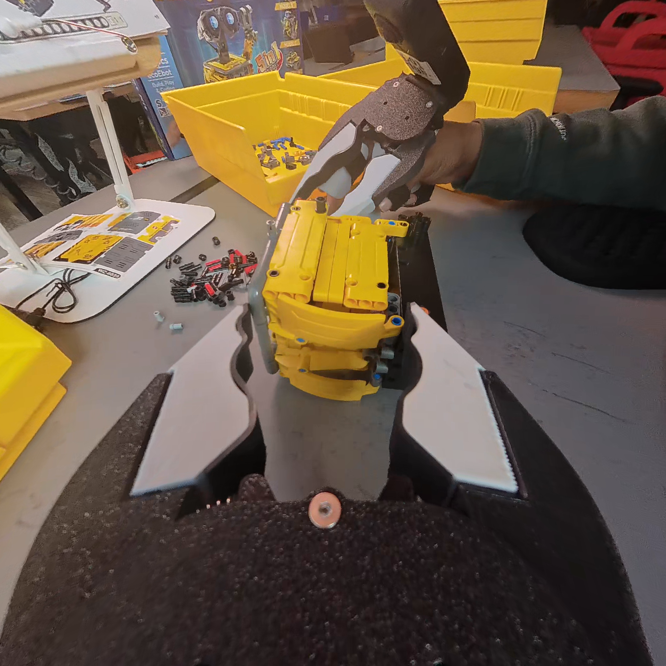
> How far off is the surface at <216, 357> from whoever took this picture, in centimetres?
9.5
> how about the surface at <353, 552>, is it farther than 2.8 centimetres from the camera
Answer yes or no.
Yes
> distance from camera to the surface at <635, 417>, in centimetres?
18.0
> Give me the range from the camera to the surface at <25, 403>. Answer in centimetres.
17.0
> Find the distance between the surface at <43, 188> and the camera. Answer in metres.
2.105
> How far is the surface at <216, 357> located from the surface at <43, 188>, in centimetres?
313.5
